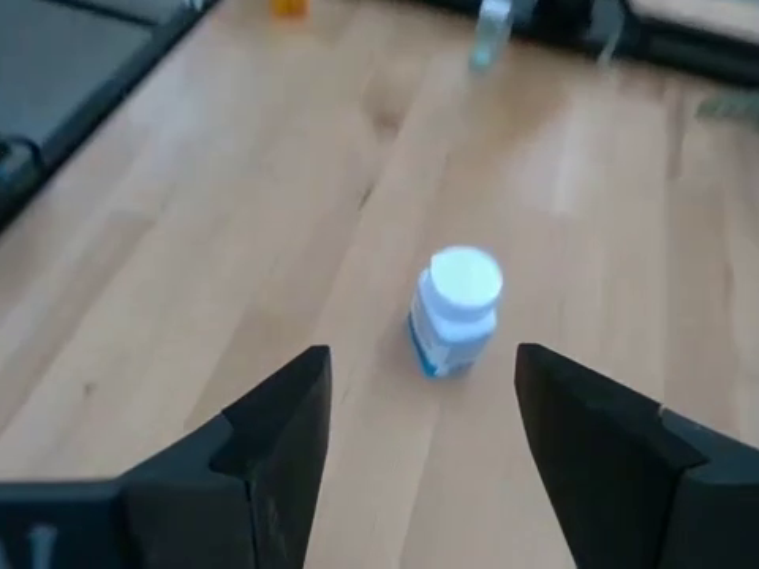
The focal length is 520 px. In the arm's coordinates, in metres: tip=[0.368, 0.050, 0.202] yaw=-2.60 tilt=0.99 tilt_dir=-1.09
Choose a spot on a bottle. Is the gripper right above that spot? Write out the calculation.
Bottle: at (454, 305)
Where the gripper would land: (371, 537)
Error right in the image ≈ 0.037 m
Error up in the image ≈ 0.099 m
Image right, in the arm's axes = (cos(yaw), sin(yaw)) = (cos(-2.60), sin(-2.60)) = (-0.857, -0.516)
Image up, in the arm's axes = (-sin(yaw), cos(yaw)) = (0.516, -0.857)
Move = error right * image right + error up * image up = 0.037 * (-0.857, -0.516) + 0.099 * (0.516, -0.857) = (0.019, -0.104) m
Target = tip + move = (0.368, 0.050) + (0.019, -0.104) = (0.387, -0.054) m
Length of the move = sqrt(0.019^2 + (-0.104)^2) = 0.106 m
Lined up (within 0.02 m)? 0.106 >= 0.02, so no
